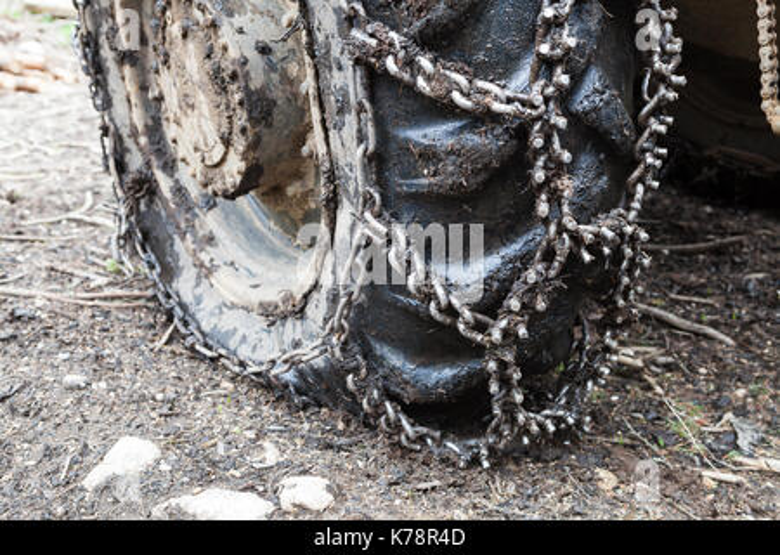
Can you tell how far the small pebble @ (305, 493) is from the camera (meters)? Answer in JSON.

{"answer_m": 1.82}

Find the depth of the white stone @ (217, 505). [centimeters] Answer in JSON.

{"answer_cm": 180}

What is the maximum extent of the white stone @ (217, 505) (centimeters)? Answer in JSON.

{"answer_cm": 17}

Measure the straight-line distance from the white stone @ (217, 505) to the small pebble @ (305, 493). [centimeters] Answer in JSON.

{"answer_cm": 13}

